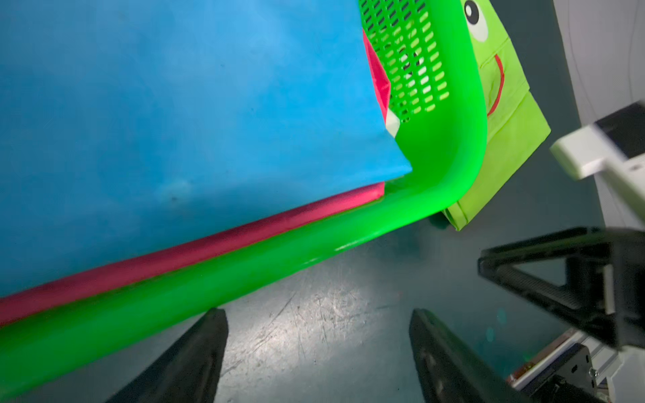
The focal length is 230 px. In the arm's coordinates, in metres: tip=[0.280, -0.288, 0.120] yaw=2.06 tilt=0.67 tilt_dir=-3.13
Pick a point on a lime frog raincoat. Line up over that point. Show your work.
Lime frog raincoat: at (509, 139)
Going straight down, the gripper lands at: (310, 313)
Gap right in the image ≈ 0.303 m
Gap up in the image ≈ 0.147 m
Image right, in the arm's axes = (cos(yaw), sin(yaw)) = (cos(2.06), sin(2.06)) = (-0.470, 0.883)
Image up, in the arm's axes = (-sin(yaw), cos(yaw)) = (-0.883, -0.470)
Move = gap right × image right + gap up × image up = 0.303 × (-0.470, 0.883) + 0.147 × (-0.883, -0.470) = (-0.272, 0.198) m
Goal = tip + move = (0.280, -0.288) + (-0.272, 0.198) = (0.008, -0.090) m
Length of the move = √((-0.272)² + 0.198²) = 0.336 m
Lined up already (within 0.02 m)? 0.336 ≥ 0.02, so no
